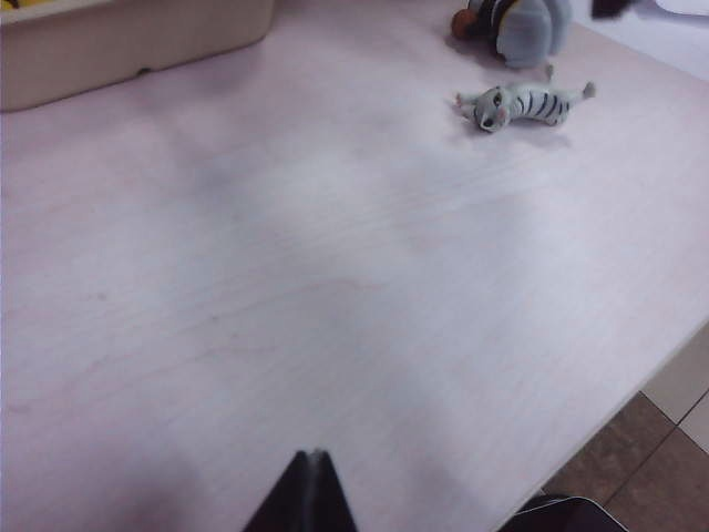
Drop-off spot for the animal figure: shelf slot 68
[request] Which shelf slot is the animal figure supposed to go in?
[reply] Slot 68
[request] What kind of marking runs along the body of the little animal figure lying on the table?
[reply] It has dark stripes across a pale body.
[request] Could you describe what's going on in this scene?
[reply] A pale tabletop fills most of the view, with a small striped animal figure lying near the far edge beside a grey, dark and orange-brown object. Part of a beige container shows at the top left, and brown and lighter floor tiles are visible at the lower right. A dark pointed shape, probably part of the gripper, pokes in at the bottom.
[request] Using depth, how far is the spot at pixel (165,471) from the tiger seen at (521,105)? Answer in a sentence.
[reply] They're about 20.4 centimeters apart.
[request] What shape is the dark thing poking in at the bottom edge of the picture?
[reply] It is roughly triangular, narrowing towards the top.
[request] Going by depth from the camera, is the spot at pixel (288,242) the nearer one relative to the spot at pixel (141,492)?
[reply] nope
